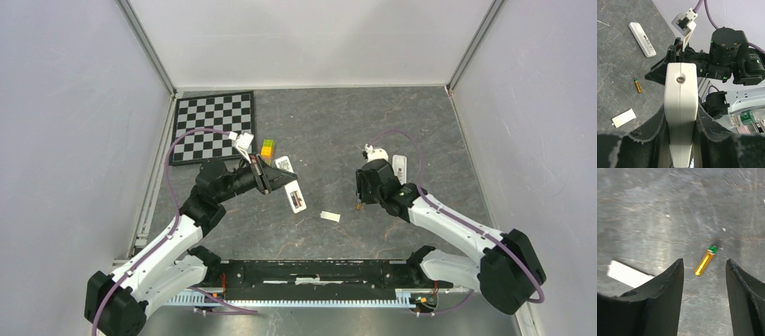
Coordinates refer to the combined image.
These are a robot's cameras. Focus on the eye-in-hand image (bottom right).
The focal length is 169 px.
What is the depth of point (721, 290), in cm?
21.8
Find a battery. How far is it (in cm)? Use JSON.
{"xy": [704, 260], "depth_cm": 20.6}
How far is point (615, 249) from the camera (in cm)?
22.4
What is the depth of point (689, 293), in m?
0.223
